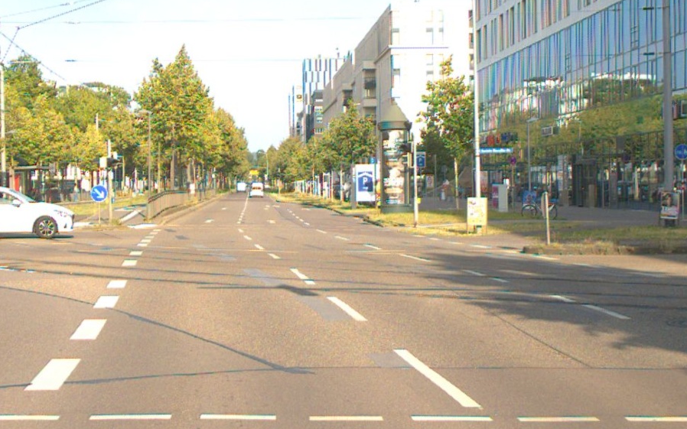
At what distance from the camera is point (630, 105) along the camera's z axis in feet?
215

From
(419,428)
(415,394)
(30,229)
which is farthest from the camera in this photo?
(30,229)

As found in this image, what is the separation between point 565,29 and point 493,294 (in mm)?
63777

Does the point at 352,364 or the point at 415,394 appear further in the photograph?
the point at 352,364

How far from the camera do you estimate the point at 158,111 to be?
64342 millimetres

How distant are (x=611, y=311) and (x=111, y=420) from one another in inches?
317

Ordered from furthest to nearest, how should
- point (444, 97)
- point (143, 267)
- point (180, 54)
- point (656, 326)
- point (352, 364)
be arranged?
point (180, 54) → point (444, 97) → point (143, 267) → point (656, 326) → point (352, 364)

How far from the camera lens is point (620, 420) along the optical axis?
8126 mm

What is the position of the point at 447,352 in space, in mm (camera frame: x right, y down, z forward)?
(928, 1179, 11119)

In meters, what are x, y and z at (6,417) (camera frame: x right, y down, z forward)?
(-2.20, 1.27, 7.99)

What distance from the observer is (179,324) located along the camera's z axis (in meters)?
13.2

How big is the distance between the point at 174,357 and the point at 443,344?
2.58 meters

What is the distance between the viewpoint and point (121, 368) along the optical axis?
10.0 meters

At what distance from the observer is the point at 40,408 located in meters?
8.34

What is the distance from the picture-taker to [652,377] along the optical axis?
9.89 m

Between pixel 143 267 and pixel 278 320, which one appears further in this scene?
pixel 143 267

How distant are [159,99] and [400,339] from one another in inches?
2109

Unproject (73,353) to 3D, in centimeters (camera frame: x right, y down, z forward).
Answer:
(-242, 118, 1097)

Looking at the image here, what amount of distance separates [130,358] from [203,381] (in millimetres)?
1443

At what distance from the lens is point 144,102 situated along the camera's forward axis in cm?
6392

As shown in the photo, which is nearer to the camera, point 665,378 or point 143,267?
point 665,378

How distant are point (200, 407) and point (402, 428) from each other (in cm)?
148

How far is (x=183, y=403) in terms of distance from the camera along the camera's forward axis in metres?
8.48
